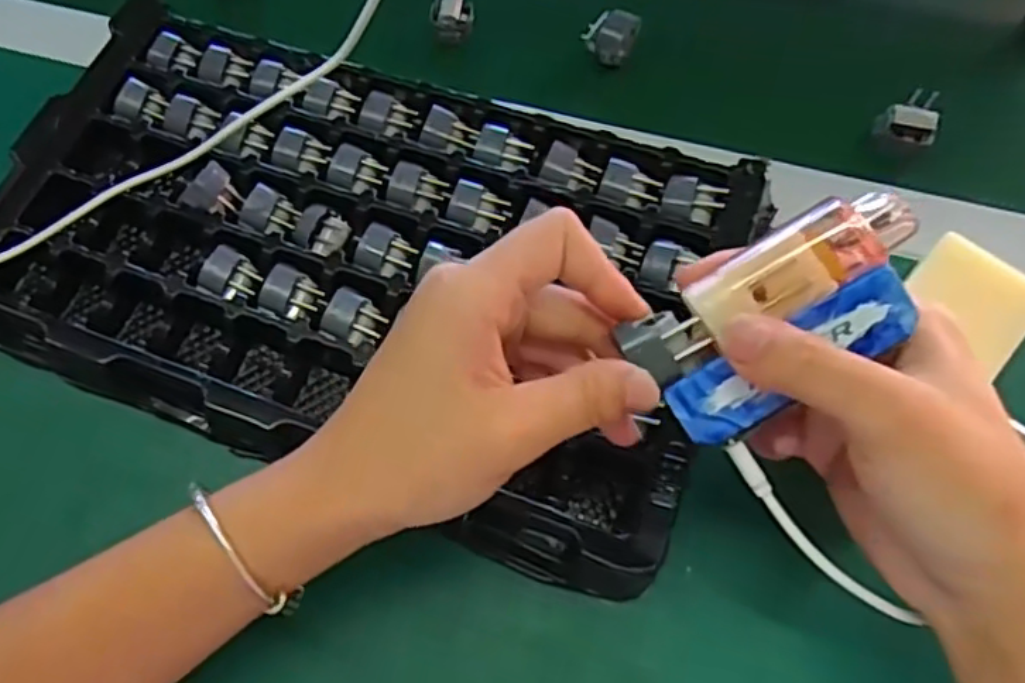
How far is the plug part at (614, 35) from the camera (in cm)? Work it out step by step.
Opposite edges: (636, 14), (599, 65)
Real size: about 3.6 cm
Apparent size = sqrt((636 - 599)^2 + (65 - 14)^2) = 63 px
Focal length: about 800 px
Distance = focal length * real size / apparent size = 800 * 3.6 / 63 = 45.7 cm
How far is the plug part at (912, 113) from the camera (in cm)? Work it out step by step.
Opposite edges: (880, 117), (941, 117)
Real size: about 3.2 cm
Apparent size = 941 - 880 = 61 px
Distance = focal length * real size / apparent size = 800 * 3.2 / 61 = 42.0 cm
